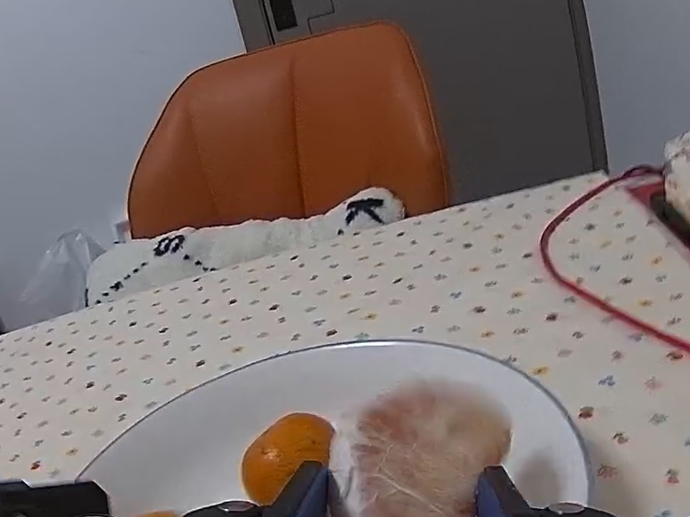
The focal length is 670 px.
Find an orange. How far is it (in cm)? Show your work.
Pixel: (296, 440)
Opposite edges: (243, 484), (328, 422)
Span in the image = √((328 - 243)² + (484 - 422)²) = 105 px
True span ≈ 4.2 cm
Depth = focal length · true span / span in the image = 670 · 4.2 / 105 = 26.8 cm
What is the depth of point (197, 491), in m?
0.28
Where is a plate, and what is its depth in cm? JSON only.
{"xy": [177, 460], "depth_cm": 27.9}
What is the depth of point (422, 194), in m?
0.71
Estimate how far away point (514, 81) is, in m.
1.69
